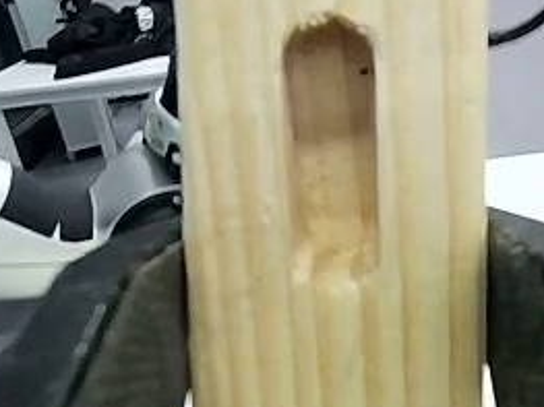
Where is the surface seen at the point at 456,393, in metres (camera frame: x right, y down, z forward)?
(0.025, 0.026, 0.085)

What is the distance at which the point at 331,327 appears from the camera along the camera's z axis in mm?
85

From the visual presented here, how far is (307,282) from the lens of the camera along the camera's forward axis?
0.084m

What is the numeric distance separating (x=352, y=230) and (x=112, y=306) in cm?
3.2

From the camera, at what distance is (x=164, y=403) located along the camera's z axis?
83 millimetres

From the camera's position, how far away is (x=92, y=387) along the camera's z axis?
0.065 meters

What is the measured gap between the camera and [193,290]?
0.287 ft

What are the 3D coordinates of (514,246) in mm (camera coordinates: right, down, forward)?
(31, 6, 77)

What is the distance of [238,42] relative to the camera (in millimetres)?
79

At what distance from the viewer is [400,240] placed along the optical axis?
0.082m

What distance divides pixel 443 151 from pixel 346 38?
2.0 centimetres

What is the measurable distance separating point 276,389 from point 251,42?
0.046 meters

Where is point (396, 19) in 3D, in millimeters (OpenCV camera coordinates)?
(16, -23, 76)

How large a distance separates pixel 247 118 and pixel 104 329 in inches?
1.19

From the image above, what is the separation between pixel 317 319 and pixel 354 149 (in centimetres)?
2.3

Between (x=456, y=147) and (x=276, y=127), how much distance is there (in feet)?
0.078

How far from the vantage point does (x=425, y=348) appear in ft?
0.276

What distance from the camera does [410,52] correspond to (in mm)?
77
